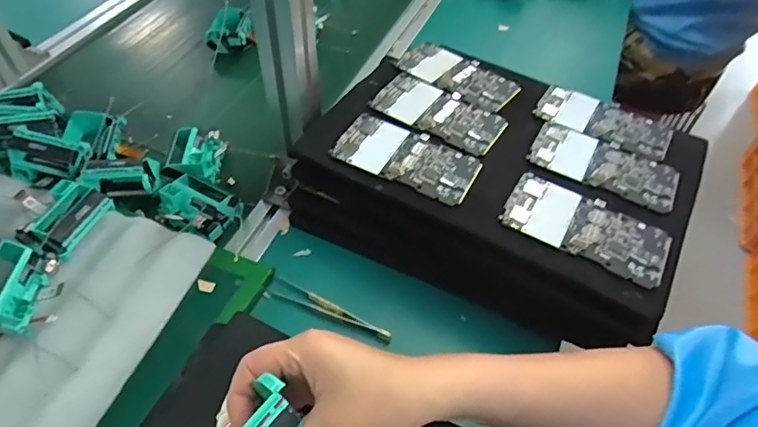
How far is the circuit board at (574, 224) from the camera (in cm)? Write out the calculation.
Endpoints: (509, 195), (665, 266)
Actual size ≈ 14.6 cm
Size in pixels = √((665 - 509)² + (266 - 195)²) = 171 px
Focal length ≈ 520 px
Distance = focal length · actual size / size in pixels = 520 · 14.6 / 171 = 44.4 cm
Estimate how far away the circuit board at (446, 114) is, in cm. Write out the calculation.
Endpoints: (382, 88), (496, 139)
Actual size ≈ 12.8 cm
Size in pixels = √((496 - 382)² + (139 - 88)²) = 125 px
Distance = focal length · actual size / size in pixels = 520 · 12.8 / 125 = 53.2 cm
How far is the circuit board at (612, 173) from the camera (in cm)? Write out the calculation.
Endpoints: (535, 139), (676, 194)
Actual size ≈ 14.3 cm
Size in pixels = √((676 - 535)² + (194 - 139)²) = 151 px
Distance = focal length · actual size / size in pixels = 520 · 14.3 / 151 = 49.2 cm
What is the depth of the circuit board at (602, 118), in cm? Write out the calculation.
Endpoints: (540, 98), (668, 146)
Actual size ≈ 14.2 cm
Size in pixels = √((668 - 540)² + (146 - 98)²) = 137 px
Distance = focal length · actual size / size in pixels = 520 · 14.2 / 137 = 53.9 cm
